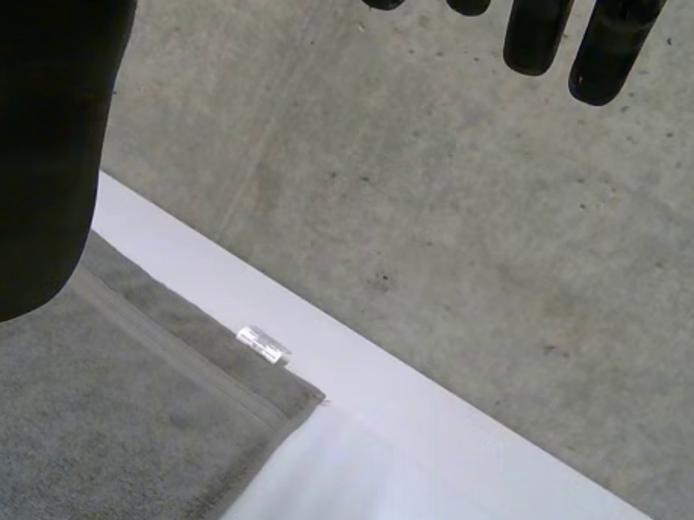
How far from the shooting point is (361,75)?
2.184 feet

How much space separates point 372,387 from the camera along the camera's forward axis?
63.4 centimetres

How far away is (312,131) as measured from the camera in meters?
0.696

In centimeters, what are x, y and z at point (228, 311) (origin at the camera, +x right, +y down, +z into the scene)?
(-12.3, 5.3, 62.8)

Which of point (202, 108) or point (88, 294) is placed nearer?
point (88, 294)

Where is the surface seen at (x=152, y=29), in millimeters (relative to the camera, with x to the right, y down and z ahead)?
(-242, -286, 726)

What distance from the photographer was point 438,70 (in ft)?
2.102

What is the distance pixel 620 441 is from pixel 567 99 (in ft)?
1.258

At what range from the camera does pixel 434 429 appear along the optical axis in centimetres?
62.1

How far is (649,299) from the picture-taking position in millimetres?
632

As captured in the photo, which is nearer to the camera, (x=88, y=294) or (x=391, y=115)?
(x=88, y=294)

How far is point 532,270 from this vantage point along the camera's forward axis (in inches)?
25.97

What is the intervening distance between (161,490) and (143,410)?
0.066 metres

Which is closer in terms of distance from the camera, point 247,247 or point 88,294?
point 88,294

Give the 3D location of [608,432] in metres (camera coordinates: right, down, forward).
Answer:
(0.293, 0.193, 0.675)

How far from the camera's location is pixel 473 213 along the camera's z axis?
66.4 centimetres

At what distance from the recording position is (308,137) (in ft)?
2.294

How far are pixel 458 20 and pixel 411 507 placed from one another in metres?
0.477

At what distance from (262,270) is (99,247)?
22.0 cm

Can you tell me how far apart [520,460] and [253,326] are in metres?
0.318

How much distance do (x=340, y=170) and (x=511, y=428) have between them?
1.181 ft
